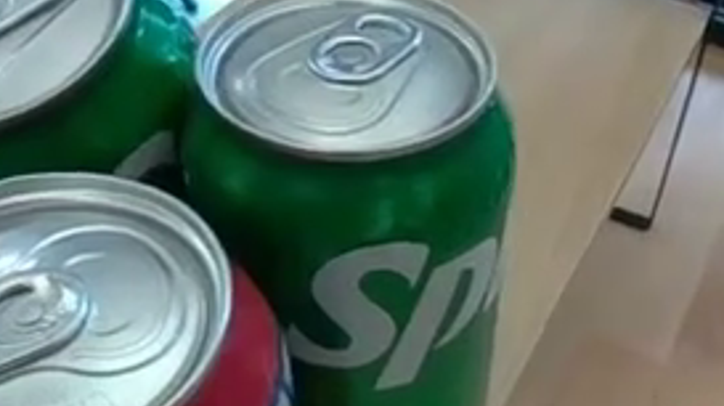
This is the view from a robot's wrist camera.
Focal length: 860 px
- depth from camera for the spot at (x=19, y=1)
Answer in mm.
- 177 millimeters
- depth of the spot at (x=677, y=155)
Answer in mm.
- 557 millimeters
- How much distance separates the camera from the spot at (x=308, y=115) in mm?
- 155 millimeters
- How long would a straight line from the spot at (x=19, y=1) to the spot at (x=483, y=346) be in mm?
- 116 millimeters
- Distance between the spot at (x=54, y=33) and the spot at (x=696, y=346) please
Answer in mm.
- 374 millimeters
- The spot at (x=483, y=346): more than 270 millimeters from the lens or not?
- no
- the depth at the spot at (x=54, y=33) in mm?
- 172 millimeters
